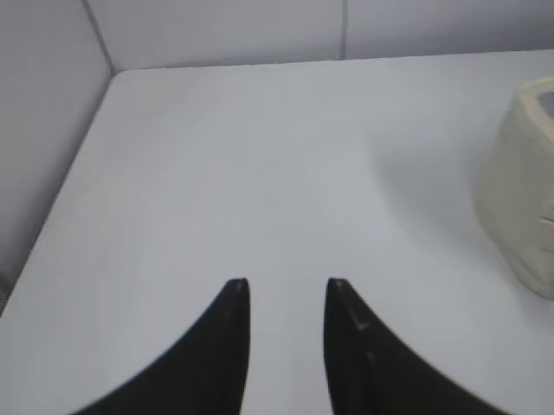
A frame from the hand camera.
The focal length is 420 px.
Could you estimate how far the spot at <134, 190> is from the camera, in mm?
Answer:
495 mm
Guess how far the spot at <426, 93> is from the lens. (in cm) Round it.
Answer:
61 cm
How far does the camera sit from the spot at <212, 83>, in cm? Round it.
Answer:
65 cm
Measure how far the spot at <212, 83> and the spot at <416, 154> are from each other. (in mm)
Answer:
320 mm
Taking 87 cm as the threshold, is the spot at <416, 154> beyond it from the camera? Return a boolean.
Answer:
False
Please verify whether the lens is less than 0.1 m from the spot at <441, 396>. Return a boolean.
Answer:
True
